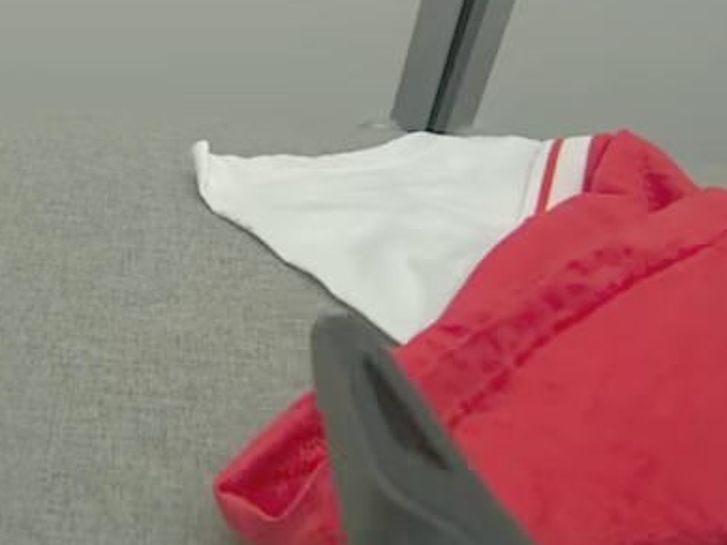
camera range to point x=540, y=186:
14.6 inches
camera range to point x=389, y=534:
3.2 inches
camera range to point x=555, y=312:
10.2 inches
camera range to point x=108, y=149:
13.8 inches
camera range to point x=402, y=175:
14.5 inches
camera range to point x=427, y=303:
11.4 inches
